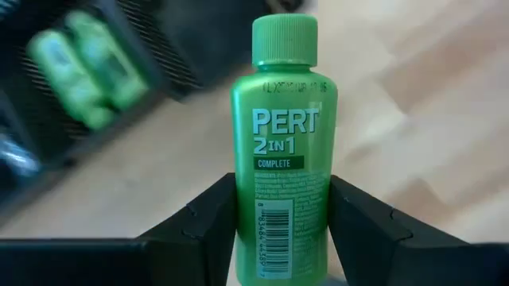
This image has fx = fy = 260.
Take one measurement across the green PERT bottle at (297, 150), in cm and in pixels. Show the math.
Physical size ≈ 3.3 cm
Edges: (235, 150), (332, 150)
Size in the image = 332 - 235 = 97 px
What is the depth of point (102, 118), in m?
0.216
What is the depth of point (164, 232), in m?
0.061
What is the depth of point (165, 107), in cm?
23.1
